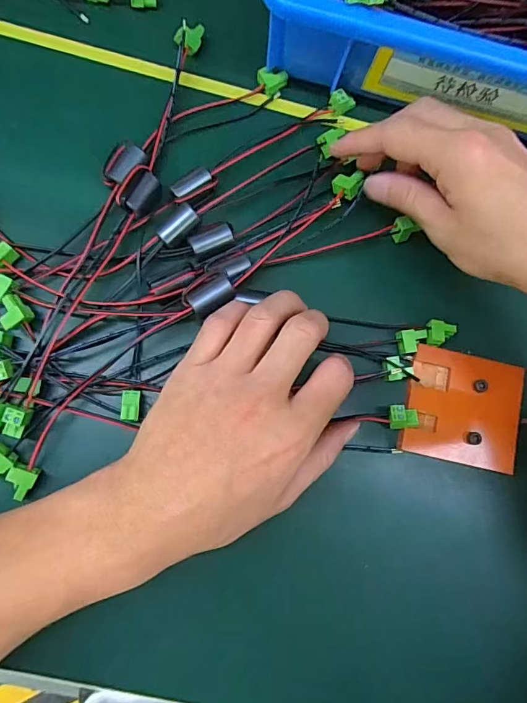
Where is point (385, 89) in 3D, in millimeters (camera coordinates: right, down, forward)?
(86, -184, 319)

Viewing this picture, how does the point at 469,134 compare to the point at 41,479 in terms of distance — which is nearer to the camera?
the point at 469,134

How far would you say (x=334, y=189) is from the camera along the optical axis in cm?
31.3

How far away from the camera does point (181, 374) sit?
0.248 meters

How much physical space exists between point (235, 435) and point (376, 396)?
4.70 inches

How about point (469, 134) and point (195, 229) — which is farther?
point (195, 229)

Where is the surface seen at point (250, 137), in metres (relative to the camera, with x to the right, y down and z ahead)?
(-0.009, -0.153, 0.325)

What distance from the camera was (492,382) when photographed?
300 mm

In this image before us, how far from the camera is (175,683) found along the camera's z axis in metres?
0.255

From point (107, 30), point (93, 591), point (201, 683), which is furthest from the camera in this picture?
point (107, 30)

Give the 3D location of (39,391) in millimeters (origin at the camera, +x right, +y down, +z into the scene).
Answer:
(-134, 24, 272)

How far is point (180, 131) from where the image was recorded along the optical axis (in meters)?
0.315

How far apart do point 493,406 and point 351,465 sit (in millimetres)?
101

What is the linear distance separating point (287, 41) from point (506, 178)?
0.178 meters

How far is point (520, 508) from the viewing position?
293mm

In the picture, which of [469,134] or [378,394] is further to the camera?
[378,394]

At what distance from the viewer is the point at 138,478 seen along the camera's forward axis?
23.0 centimetres

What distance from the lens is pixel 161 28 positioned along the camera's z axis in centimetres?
32.6

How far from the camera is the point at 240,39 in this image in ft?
1.078

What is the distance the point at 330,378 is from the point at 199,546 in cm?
11.0

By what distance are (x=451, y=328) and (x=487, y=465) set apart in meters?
0.092

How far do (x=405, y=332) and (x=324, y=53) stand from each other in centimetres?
19.8

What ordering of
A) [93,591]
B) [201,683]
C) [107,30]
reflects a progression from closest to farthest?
[93,591], [201,683], [107,30]
